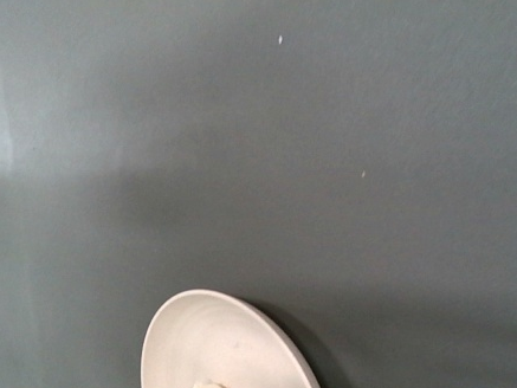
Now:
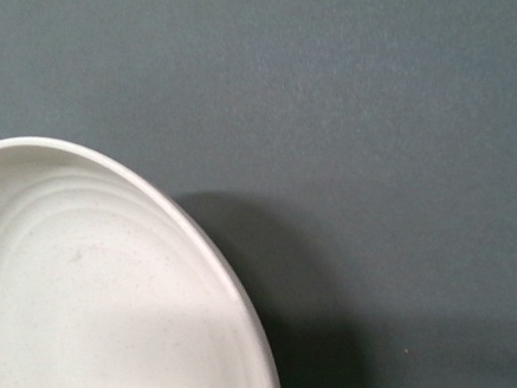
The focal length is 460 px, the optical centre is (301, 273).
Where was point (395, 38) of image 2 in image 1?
[387, 239]
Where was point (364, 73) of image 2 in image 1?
[369, 254]
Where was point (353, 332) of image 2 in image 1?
out of view
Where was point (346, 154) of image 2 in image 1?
[358, 297]
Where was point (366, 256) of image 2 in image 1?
[368, 357]
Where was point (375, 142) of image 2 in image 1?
[374, 294]
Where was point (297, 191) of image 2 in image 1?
[329, 311]
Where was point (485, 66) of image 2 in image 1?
[434, 268]
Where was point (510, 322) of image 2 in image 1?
out of view
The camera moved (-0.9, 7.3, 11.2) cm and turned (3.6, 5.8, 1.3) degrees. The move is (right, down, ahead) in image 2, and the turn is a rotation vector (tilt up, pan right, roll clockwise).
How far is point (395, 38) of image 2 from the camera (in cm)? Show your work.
Same point in image 1: (387, 239)
Lens distortion: small
Without the rotation = (387, 239) rotated by (-3.6, -5.8, -1.3) degrees = (339, 267)
Parallax in y = 267 - 38 = 229 px
Pixels from centre = 267 - 273 = -6 px
Depth = (focal length × move down - pixels from centre × move ahead) / parallax = (460 × 7.3 - (-6) × 11.2) / 229 = (3358 - (-67.2)) / 229 = 3425.2 / 229 = 15.0 cm
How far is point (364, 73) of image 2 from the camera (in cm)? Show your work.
Same point in image 1: (369, 254)
Lens distortion: small
Without the rotation = (369, 254) rotated by (-3.6, -5.8, -1.3) degrees = (322, 282)
Parallax in y = 282 - 73 = 209 px
Pixels from centre = 282 - 273 = 9 px
Depth = (focal length × move down - pixels from centre × move ahead) / parallax = (460 × 7.3 - 9 × 11.2) / 209 = (3358 - 100.8) / 209 = 3257.2 / 209 = 15.6 cm
